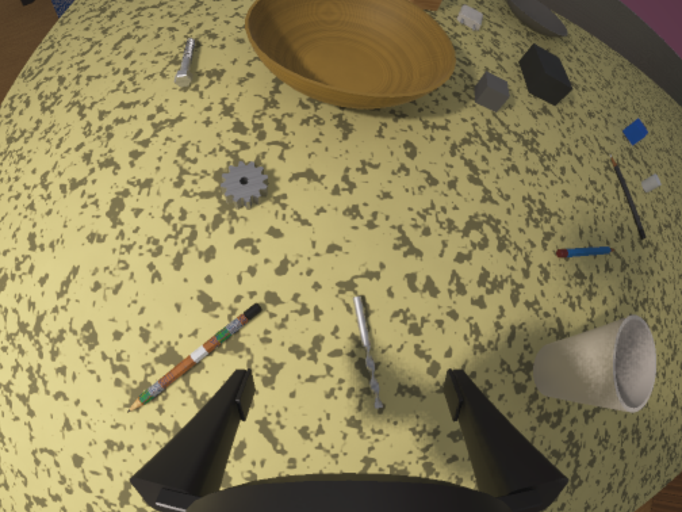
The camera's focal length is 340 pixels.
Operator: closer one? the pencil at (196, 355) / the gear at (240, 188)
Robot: pencil
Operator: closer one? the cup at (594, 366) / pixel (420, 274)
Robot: cup at (594, 366)
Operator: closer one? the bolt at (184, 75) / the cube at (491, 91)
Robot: bolt
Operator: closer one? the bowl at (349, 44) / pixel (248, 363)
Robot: pixel (248, 363)
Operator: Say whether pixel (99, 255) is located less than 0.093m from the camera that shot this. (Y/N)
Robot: N
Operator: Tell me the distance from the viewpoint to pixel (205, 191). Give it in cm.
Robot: 23.6
